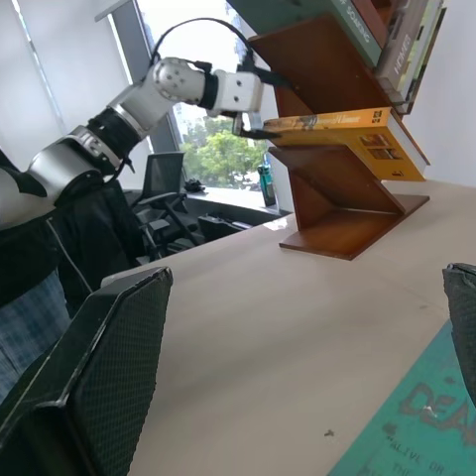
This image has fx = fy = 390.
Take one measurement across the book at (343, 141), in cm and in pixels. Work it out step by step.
Physical size: about 20.7 cm
Endpoints: (276, 138), (416, 145)
Size in pixels = sqrt((416 - 276)^2 + (145 - 138)^2) = 140 px
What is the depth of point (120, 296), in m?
0.075
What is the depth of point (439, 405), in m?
0.302
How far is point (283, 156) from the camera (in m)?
0.670
